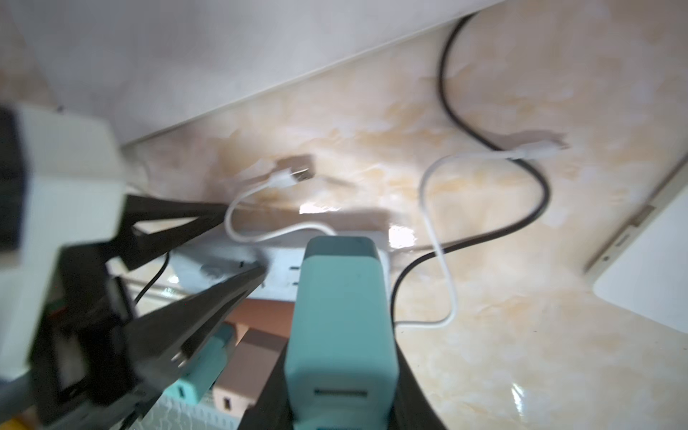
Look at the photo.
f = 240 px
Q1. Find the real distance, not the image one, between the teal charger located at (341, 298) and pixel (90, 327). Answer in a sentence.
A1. Going straight from the teal charger located at (341, 298) to pixel (90, 327) covers 4.9in.

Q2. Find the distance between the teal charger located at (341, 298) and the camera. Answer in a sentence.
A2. The distance between the lens and the teal charger located at (341, 298) is 2.8in.

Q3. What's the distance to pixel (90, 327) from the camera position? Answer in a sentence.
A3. From where the picture was taken, pixel (90, 327) is about 4.4in away.

